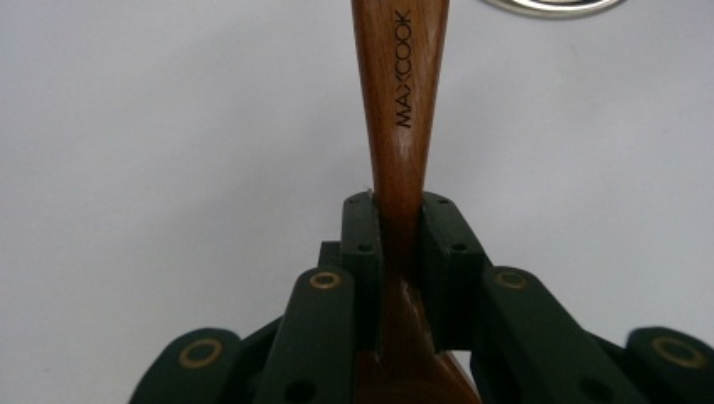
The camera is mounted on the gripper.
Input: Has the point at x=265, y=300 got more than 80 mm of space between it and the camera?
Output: yes
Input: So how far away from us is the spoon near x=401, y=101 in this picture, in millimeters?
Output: ~85 mm
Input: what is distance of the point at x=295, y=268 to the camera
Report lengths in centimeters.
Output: ~16.2 cm
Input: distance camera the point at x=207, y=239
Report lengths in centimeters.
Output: ~16.4 cm
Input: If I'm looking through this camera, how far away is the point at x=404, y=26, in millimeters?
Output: ~80 mm
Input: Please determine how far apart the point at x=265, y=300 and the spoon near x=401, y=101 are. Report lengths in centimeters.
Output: ~11.1 cm
